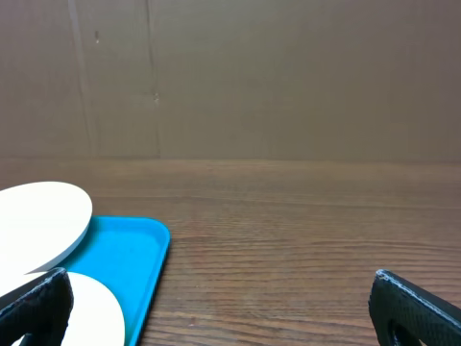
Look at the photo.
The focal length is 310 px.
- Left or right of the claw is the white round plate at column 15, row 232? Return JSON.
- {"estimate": "left"}
